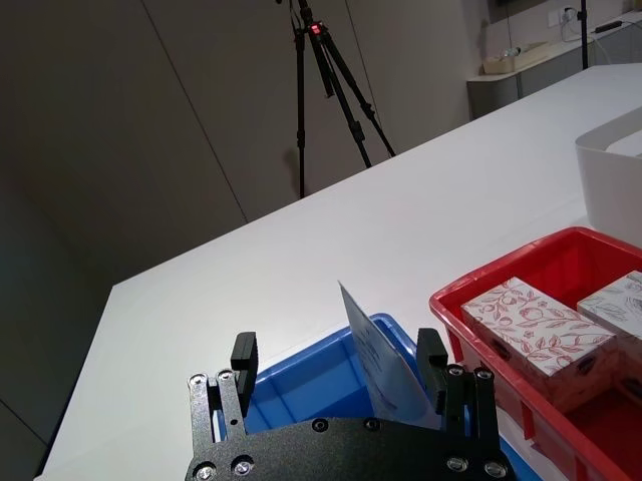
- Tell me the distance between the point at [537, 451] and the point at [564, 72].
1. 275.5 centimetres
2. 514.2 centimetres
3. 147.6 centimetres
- 1
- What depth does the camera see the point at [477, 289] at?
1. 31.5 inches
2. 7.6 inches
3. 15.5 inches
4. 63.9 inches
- 3
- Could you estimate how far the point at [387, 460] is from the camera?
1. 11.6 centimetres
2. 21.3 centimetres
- 1
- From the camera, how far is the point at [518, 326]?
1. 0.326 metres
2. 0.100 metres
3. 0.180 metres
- 1
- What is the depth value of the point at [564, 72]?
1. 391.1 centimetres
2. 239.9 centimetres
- 2
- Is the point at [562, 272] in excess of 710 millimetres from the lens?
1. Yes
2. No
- 2
